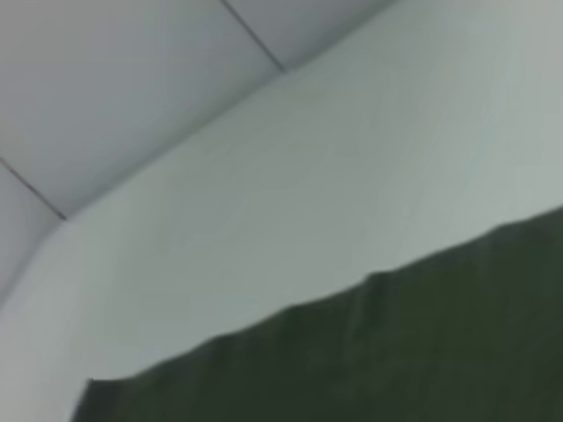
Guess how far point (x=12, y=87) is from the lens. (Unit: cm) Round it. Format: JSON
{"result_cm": 114}
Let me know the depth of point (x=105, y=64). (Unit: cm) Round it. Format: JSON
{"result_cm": 108}
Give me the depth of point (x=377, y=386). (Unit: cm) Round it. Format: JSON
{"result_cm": 47}
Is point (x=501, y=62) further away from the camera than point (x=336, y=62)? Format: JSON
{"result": false}
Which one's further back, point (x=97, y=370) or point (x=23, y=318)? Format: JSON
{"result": "point (x=23, y=318)"}
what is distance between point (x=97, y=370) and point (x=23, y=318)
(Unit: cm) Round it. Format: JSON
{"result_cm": 30}
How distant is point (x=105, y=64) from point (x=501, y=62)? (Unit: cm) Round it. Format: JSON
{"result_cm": 54}
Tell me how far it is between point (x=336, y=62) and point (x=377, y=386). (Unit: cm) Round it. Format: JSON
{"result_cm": 50}
